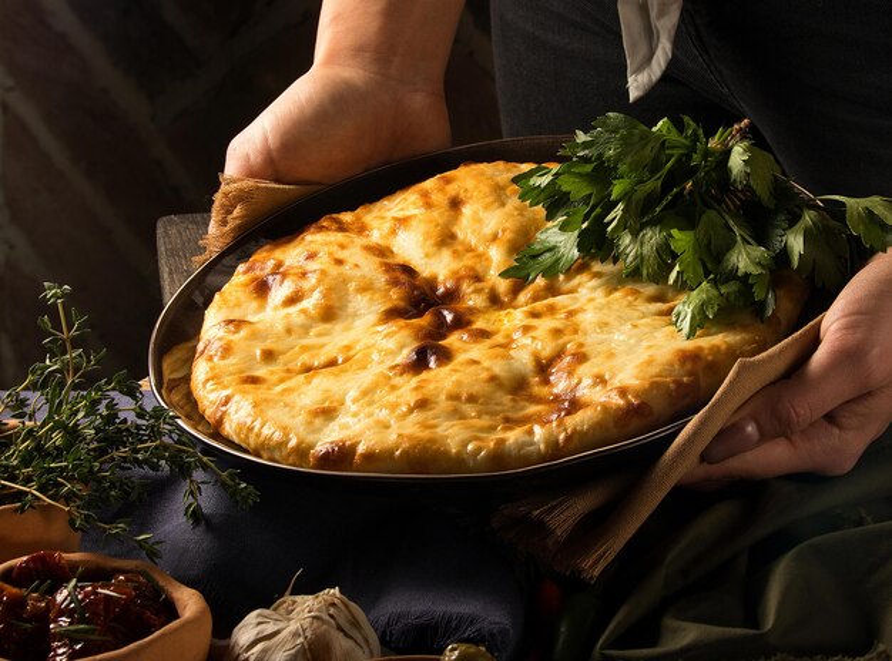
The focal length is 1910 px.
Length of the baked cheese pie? 250 millimeters
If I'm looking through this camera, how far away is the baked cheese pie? 815 millimeters
